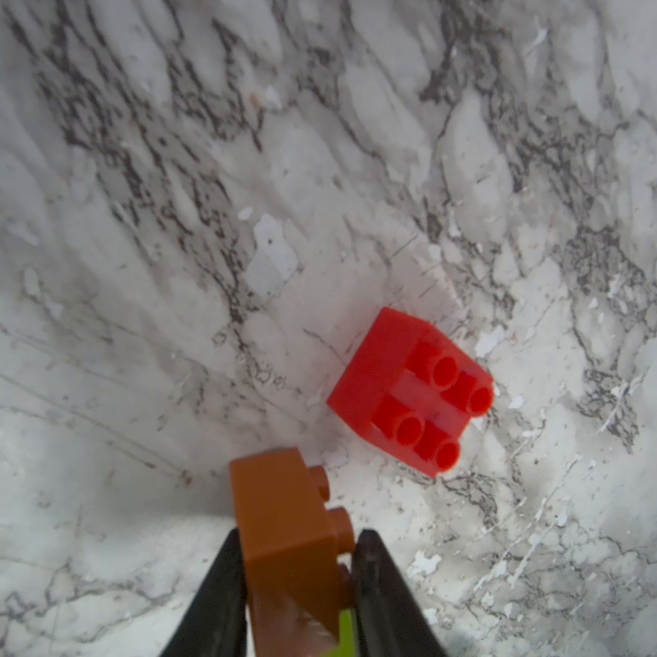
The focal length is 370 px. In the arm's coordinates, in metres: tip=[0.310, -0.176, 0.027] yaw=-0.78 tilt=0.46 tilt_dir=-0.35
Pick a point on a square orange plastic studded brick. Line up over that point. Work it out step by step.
Square orange plastic studded brick: at (281, 512)
Going straight down, the gripper lands at: (298, 543)
Offset right in the image ≈ -0.007 m
Offset up in the image ≈ 0.017 m
Image right, in the arm's axes = (cos(yaw), sin(yaw)) = (cos(-0.78), sin(-0.78)) = (0.711, -0.703)
Image up, in the arm's axes = (-sin(yaw), cos(yaw)) = (0.703, 0.711)
Move = offset right * image right + offset up * image up = -0.007 * (0.711, -0.703) + 0.017 * (0.703, 0.711) = (0.007, 0.017) m
New position = tip + move = (0.310, -0.176) + (0.007, 0.017) = (0.317, -0.159) m
Distance to move = sqrt(0.007^2 + 0.017^2) = 0.018 m
Lined up before moving (within 0.02 m)? 0.018 < 0.02, so yes
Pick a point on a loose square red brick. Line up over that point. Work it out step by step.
Loose square red brick: at (411, 387)
Going straight down, the gripper lands at: (298, 543)
Offset right in the image ≈ 0.026 m
Offset up in the image ≈ 0.039 m
Image right, in the arm's axes = (cos(yaw), sin(yaw)) = (cos(-0.78), sin(-0.78)) = (0.711, -0.703)
Image up, in the arm's axes = (-sin(yaw), cos(yaw)) = (0.703, 0.711)
Move = offset right * image right + offset up * image up = 0.026 * (0.711, -0.703) + 0.039 * (0.703, 0.711) = (0.046, 0.009) m
New position = tip + move = (0.310, -0.176) + (0.046, 0.009) = (0.356, -0.167) m
Distance to move = sqrt(0.046^2 + 0.009^2) = 0.047 m
Lined up before moving (within 0.02 m)? 0.047 >= 0.02, so no
